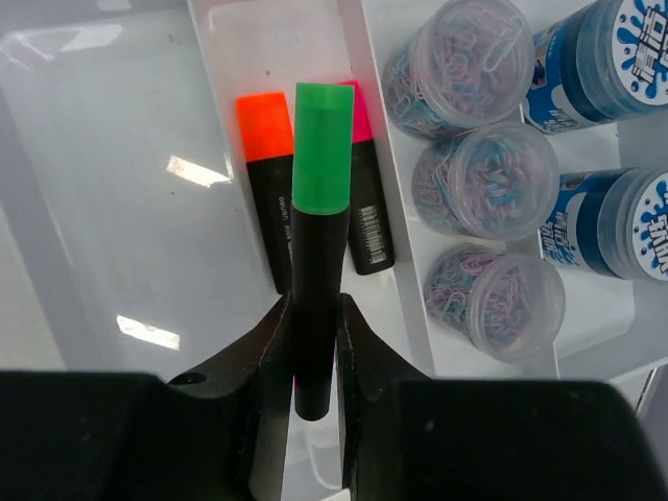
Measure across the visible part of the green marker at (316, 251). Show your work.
Physical span ≈ 1.5 cm
Edges: (293, 251), (344, 253)
Span in pixels = √((344 - 293)² + (253 - 251)²) = 51 px
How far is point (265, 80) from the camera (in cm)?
21.6
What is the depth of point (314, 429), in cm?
25.0
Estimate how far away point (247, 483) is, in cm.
7.1
